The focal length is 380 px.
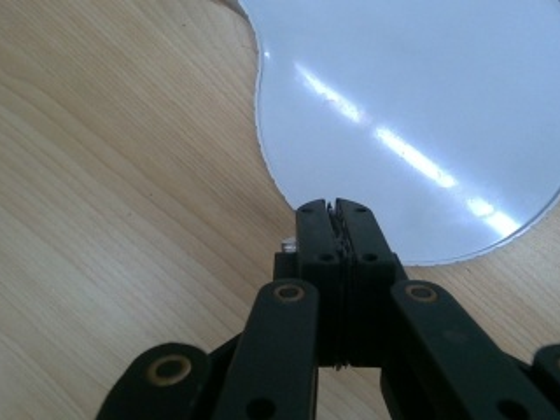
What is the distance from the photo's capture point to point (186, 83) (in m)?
0.23

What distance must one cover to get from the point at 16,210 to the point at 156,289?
0.348ft

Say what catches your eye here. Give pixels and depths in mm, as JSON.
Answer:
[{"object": "plate", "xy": [417, 105], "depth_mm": 194}]

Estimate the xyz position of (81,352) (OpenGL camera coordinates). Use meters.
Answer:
(-0.124, -0.089, -0.243)

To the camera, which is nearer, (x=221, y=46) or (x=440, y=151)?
(x=440, y=151)

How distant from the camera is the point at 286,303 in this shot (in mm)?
70

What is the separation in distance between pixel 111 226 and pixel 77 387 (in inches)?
4.12

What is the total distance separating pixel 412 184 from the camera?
193 millimetres

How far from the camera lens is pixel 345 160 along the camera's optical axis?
0.654 feet

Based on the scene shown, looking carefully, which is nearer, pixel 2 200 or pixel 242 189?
pixel 242 189

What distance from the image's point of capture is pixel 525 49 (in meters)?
0.18

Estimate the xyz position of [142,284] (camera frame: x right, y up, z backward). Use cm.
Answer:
(-8.3, -4.5, -23.4)

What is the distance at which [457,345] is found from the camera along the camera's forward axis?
0.06 m

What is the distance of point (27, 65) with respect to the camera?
0.24m

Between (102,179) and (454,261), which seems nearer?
(454,261)

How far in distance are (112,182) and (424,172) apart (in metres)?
0.18

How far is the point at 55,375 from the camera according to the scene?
247mm

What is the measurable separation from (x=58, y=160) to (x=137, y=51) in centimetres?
8.3
